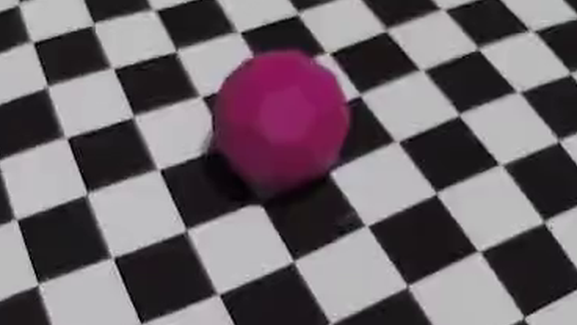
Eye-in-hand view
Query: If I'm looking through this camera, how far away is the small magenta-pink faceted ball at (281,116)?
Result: 19.7 cm.
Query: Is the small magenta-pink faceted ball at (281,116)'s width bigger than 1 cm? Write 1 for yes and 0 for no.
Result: 1
